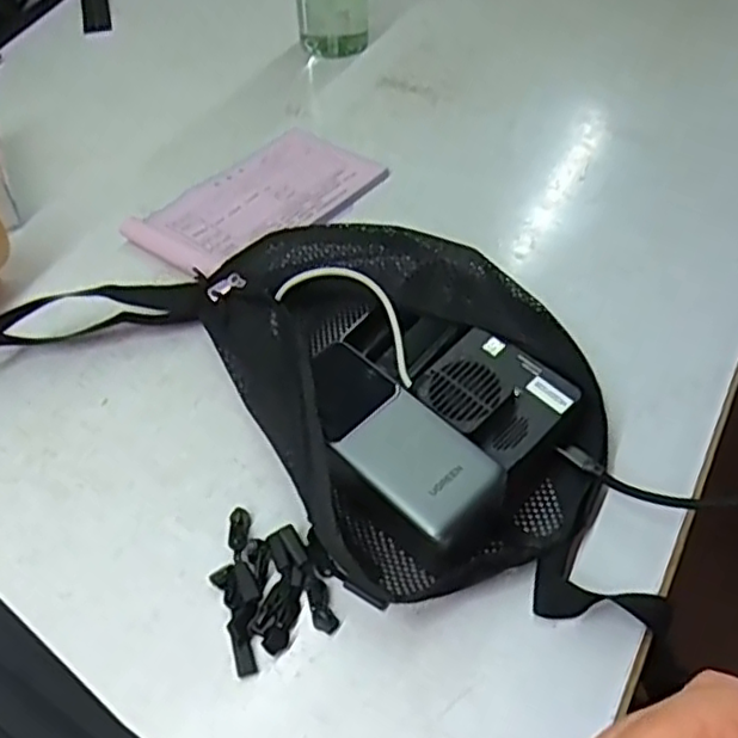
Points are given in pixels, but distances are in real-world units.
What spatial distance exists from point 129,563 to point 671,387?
645 millimetres

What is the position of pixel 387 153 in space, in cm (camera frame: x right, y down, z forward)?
(1.6, -19.0, 66.0)

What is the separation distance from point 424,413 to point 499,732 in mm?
154

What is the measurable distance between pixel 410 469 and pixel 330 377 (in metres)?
0.07

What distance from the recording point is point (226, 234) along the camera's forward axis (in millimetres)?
560

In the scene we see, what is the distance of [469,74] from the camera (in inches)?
40.15

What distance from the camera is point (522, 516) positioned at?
407 mm

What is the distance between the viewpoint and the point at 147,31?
829 mm

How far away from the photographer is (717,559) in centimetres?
105.3

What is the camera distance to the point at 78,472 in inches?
17.19

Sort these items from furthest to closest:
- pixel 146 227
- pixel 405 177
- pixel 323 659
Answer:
pixel 405 177
pixel 146 227
pixel 323 659

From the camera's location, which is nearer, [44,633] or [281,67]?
[44,633]

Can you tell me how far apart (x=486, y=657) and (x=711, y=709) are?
14.0 cm

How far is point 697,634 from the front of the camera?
1.05 meters

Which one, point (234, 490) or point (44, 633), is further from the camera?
point (234, 490)

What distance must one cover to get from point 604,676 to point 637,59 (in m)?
0.90

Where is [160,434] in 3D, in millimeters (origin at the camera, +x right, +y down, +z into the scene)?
(-126, 39, 451)

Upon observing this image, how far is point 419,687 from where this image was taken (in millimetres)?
352

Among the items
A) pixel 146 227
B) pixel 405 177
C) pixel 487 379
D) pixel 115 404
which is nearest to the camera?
pixel 487 379

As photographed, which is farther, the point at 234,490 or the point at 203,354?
the point at 203,354

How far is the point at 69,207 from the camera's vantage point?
23.95 inches

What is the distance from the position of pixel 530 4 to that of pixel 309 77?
39.1cm

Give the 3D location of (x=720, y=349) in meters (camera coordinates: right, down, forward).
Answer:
(0.368, -0.021, 0.784)
